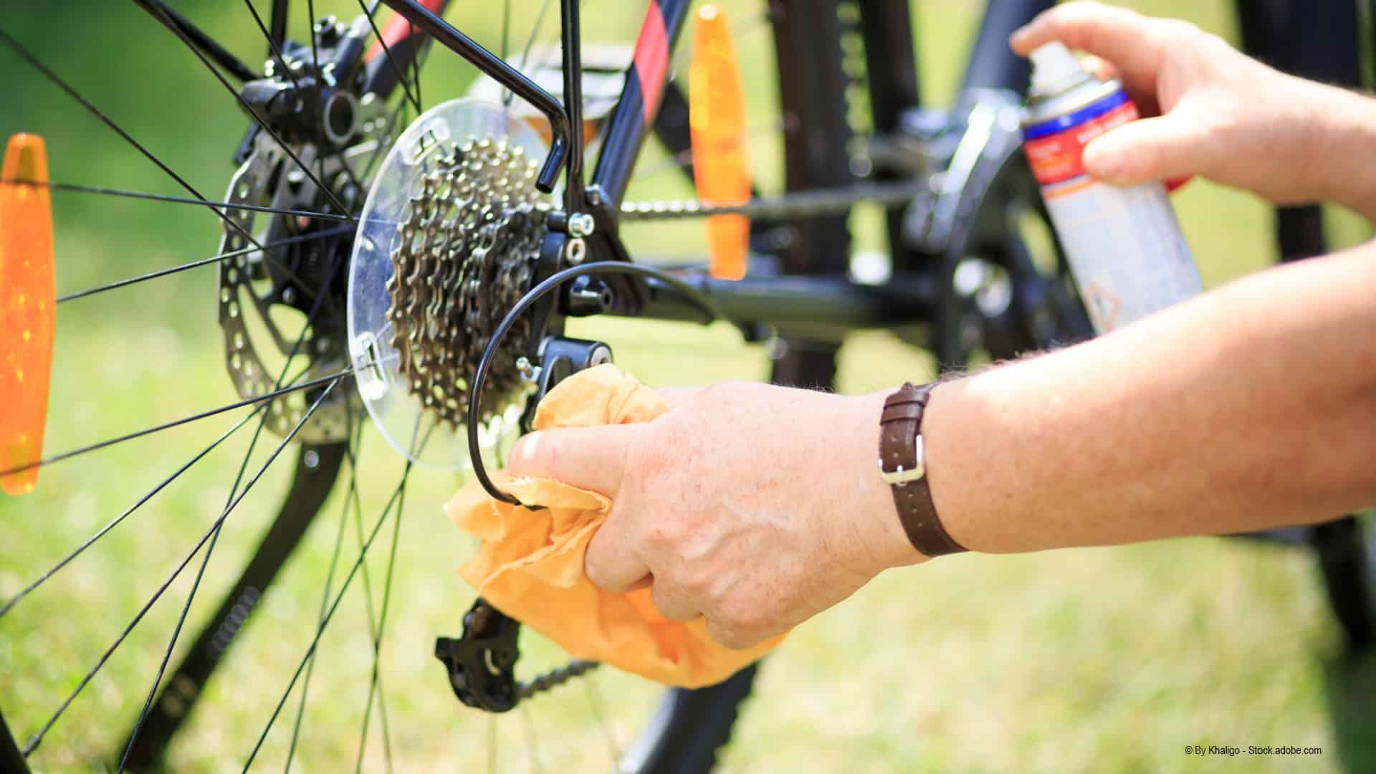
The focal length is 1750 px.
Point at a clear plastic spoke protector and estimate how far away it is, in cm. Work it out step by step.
Pixel: (378, 269)
Opposite edges: (400, 451), (436, 106)
Size in pixels = √((436 - 400)² + (451 - 106)²) = 347 px
Actual size ≈ 14.7 cm
Depth = focal length · actual size / size in pixels = 1750 · 14.7 / 347 = 74.1 cm
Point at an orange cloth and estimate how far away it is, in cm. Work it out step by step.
Pixel: (559, 547)
Opposite edges: (540, 404), (653, 679)
Size in pixels = √((653 - 540)² + (679 - 404)²) = 297 px
Actual size ≈ 12.6 cm
Depth = focal length · actual size / size in pixels = 1750 · 12.6 / 297 = 74.2 cm
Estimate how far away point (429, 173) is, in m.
0.74
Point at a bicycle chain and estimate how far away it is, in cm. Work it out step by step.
Pixel: (783, 203)
Opposite edges: (620, 216), (929, 192)
Size in pixels = √((929 - 620)² + (216 - 192)²) = 310 px
Actual size ≈ 18.8 cm
Depth = focal length · actual size / size in pixels = 1750 · 18.8 / 310 = 106.1 cm
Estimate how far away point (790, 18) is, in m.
1.08
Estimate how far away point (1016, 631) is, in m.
1.28
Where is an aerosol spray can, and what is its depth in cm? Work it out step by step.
Pixel: (1094, 211)
Opposite edges: (1039, 49), (1149, 313)
Size in pixels = √((1149 - 1039)² + (313 - 49)²) = 286 px
Actual size ≈ 14.0 cm
Depth = focal length · actual size / size in pixels = 1750 · 14.0 / 286 = 85.7 cm
